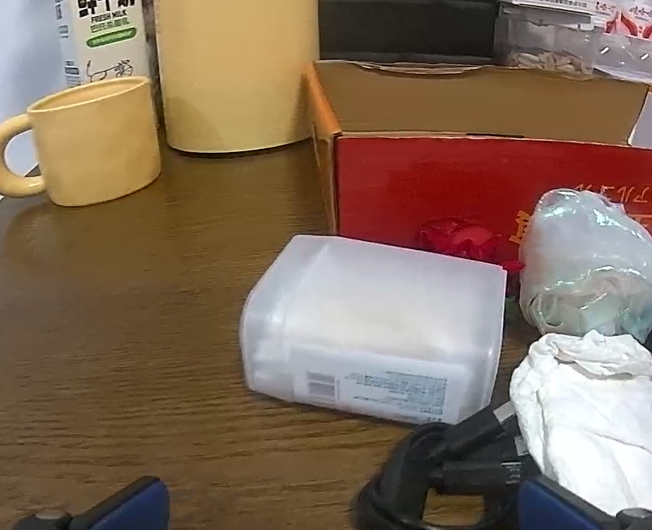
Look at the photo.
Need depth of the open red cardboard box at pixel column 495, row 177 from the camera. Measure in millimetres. That's 242 mm.
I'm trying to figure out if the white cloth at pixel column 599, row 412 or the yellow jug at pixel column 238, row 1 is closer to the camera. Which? Closer: the white cloth
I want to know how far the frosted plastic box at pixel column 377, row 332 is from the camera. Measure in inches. Somewhere near 7 in.
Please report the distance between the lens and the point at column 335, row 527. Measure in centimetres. Estimated at 15 cm.
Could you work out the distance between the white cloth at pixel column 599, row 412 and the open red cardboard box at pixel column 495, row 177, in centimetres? Roughly 13 cm in a straight line.
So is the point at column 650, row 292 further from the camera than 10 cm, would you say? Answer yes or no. yes
